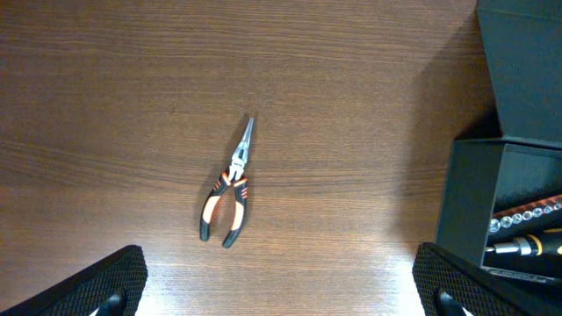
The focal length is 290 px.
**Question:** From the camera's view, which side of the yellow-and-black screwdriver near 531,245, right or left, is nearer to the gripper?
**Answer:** left

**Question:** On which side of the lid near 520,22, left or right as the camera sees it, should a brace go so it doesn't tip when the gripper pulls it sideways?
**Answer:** left

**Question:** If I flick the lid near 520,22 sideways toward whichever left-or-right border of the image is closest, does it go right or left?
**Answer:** right

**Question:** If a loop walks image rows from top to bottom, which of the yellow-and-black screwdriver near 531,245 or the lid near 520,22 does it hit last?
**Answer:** the yellow-and-black screwdriver

